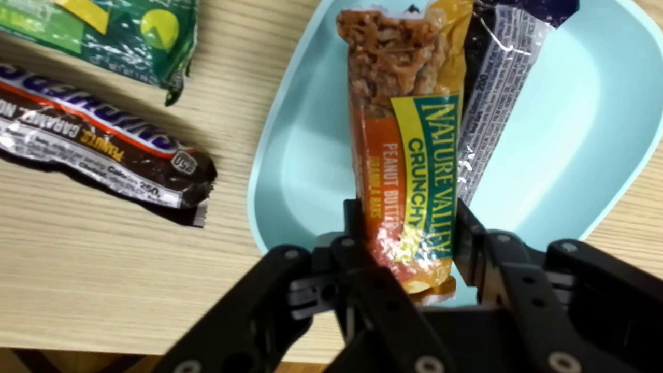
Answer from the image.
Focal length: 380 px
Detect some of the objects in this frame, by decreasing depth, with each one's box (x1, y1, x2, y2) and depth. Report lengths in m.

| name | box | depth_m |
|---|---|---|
| light blue tray | [248, 0, 663, 252] | 0.208 |
| brown snickers bar | [0, 63, 217, 227] | 0.156 |
| green snack bag | [0, 0, 198, 106] | 0.142 |

